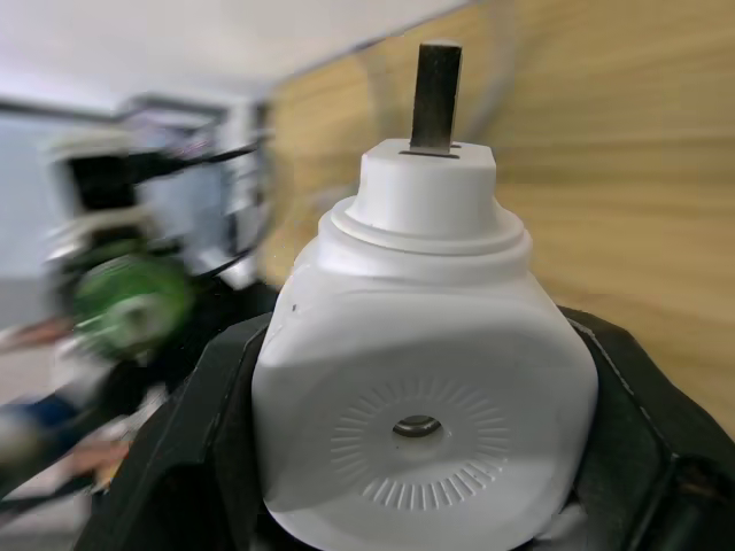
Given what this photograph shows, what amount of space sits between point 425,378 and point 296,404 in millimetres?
20

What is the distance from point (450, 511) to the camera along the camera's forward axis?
0.079m

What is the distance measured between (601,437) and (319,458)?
0.044m

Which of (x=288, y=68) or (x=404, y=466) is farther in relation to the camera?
(x=288, y=68)

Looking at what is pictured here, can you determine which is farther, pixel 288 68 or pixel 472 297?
pixel 288 68

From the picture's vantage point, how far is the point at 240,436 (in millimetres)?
67

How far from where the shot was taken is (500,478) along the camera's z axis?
7.7 centimetres

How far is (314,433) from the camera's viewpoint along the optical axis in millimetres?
70

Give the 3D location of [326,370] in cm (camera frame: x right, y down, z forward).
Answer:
(-0.6, 1.4, 6.5)

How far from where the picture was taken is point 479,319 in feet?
0.206

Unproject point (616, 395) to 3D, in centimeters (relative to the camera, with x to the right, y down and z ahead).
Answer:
(3.7, 1.8, 6.6)

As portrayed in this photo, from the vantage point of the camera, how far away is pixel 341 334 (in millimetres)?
63

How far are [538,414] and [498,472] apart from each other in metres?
0.015

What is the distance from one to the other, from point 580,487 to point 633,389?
24 millimetres

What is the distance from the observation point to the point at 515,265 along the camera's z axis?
0.228ft

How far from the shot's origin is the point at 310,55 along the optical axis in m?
0.512

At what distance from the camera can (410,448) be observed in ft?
0.253

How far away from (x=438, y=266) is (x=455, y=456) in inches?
1.36

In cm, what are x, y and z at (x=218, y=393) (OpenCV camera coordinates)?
(-2.2, 1.7, 6.6)
